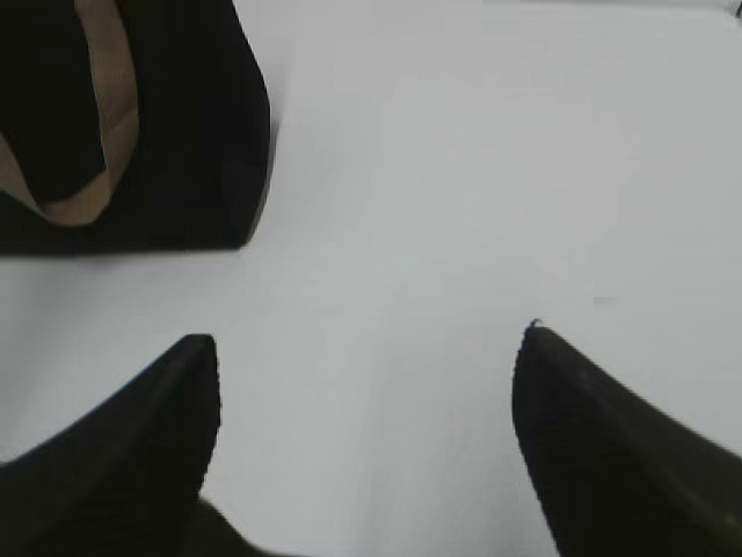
gripper to the bag at (174, 139): go left or go right?
=> Left, as far as I can tell.
10 cm forward along the gripper axis — would that still leave it short of the bag at (174, 139)? Write 1 for yes and 0 for no.
=> 1
